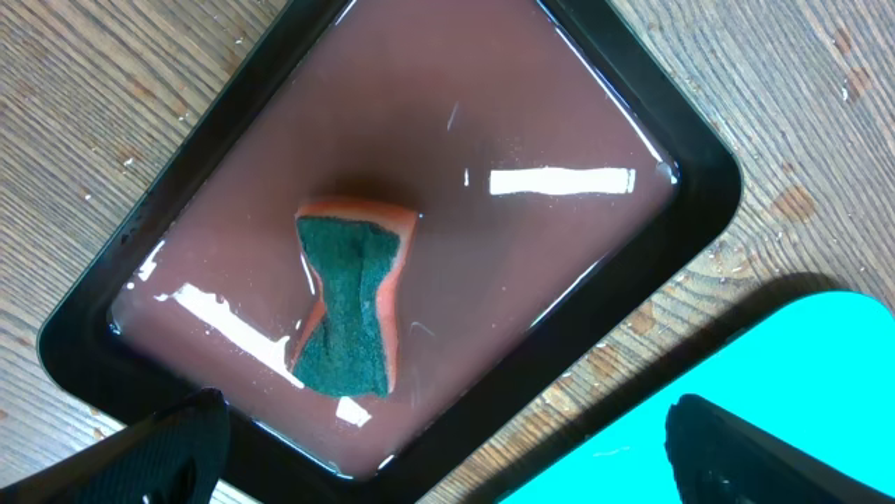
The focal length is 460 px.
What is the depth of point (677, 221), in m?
0.219
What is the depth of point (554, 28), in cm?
19.7
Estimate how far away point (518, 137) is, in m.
0.212
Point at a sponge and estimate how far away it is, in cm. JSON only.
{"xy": [355, 231], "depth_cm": 19.3}
